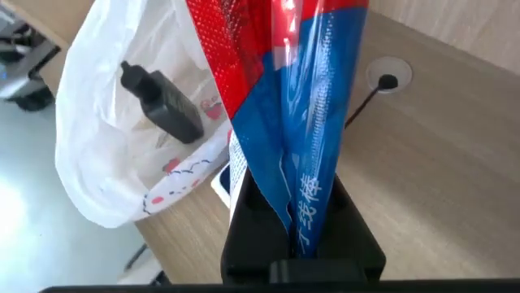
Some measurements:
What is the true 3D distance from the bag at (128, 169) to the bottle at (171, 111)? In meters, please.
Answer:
approximately 0.128 m
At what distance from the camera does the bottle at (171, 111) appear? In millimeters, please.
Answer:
approximately 338 mm
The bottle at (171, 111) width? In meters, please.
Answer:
approximately 0.053 m
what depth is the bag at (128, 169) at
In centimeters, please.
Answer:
approximately 39.5 cm
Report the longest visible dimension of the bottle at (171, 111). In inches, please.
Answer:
approximately 5.6 in
